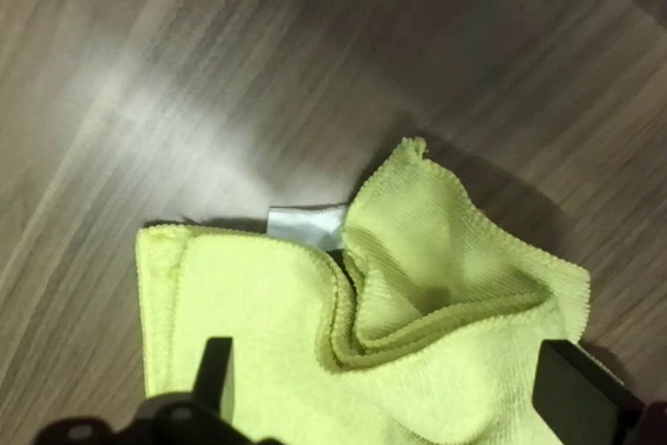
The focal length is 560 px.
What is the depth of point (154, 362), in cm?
26.4
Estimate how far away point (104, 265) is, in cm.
25.2
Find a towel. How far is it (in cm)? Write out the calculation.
Position in the image: (385, 349)
Opposite edges: (141, 315), (586, 319)
Apparent span = sqrt((586 - 141)^2 + (319 - 315)^2) = 445 px
Real span ≈ 18.1 cm
Depth = focal length * real span / apparent span = 560 * 18.1 / 445 = 22.8 cm
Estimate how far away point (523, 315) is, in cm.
19.1
